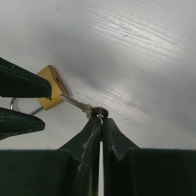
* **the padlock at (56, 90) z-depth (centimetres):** 26
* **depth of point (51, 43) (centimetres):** 26
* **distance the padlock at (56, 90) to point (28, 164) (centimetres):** 23
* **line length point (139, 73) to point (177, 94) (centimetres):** 6
